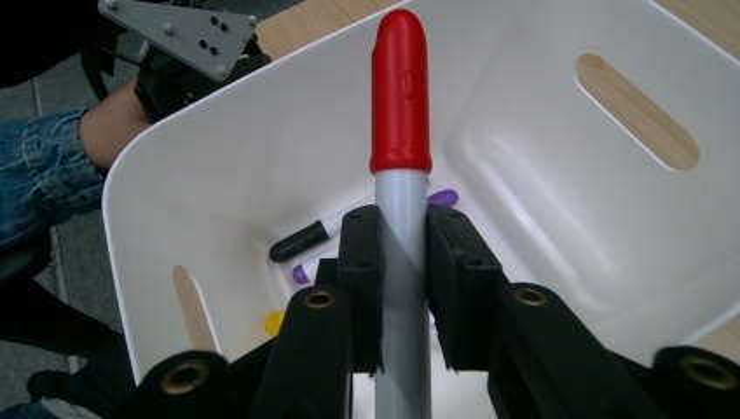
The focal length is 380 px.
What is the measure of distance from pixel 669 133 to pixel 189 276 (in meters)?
0.36

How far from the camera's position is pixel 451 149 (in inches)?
12.06

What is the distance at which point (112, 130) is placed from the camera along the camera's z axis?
29.3 cm

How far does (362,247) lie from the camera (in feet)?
0.26

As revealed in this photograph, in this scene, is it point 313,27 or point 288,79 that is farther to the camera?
point 313,27

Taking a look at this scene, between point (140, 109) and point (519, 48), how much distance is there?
0.27m

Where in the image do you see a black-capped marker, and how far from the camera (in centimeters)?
(301,241), 27.7 centimeters

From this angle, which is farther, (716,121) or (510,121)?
(510,121)

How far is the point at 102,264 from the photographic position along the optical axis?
1.00m

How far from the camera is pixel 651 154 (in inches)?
7.94

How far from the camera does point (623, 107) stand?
31.4cm

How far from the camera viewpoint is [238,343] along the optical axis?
21.1 centimetres

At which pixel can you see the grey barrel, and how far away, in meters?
(402, 262), 0.095 meters

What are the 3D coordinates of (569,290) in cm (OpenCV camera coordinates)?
(13.6, 5.5, 25.6)

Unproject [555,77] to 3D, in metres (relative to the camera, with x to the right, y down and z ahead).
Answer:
(0.114, -0.081, 0.232)

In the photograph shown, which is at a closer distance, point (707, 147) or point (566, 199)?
point (707, 147)

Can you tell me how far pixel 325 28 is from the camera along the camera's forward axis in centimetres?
40.4

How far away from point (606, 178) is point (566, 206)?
38 millimetres
